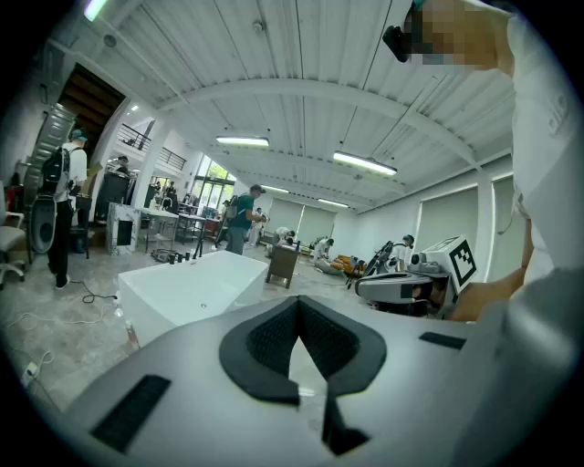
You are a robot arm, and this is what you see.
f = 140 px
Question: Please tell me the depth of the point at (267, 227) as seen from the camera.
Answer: Approximately 4920 mm.

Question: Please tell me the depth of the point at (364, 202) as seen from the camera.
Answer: Approximately 4656 mm.

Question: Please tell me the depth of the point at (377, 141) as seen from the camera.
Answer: Approximately 1895 mm.

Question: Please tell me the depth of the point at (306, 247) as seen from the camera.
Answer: Approximately 4878 mm.

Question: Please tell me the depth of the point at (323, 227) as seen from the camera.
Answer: Approximately 4912 mm.

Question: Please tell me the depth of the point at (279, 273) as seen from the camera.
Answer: Approximately 2562 mm.

